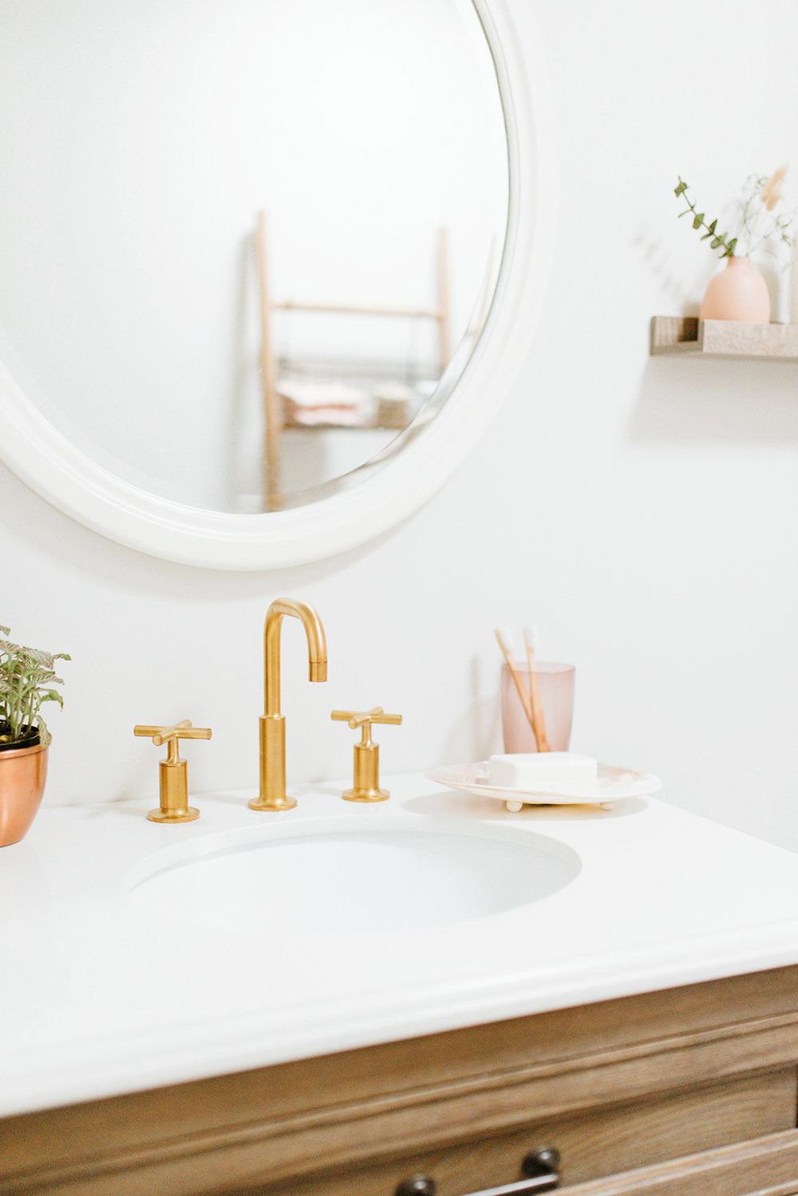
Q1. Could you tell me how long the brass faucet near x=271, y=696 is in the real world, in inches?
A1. 8.1in.

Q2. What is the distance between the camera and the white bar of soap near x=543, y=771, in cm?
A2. 154.6cm.

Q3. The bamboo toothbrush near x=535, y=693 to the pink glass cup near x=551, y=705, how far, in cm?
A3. 2.7cm.

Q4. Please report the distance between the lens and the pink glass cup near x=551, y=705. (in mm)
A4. 1678mm.

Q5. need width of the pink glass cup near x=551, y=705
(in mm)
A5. 79mm.

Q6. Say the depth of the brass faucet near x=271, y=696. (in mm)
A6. 1565mm.

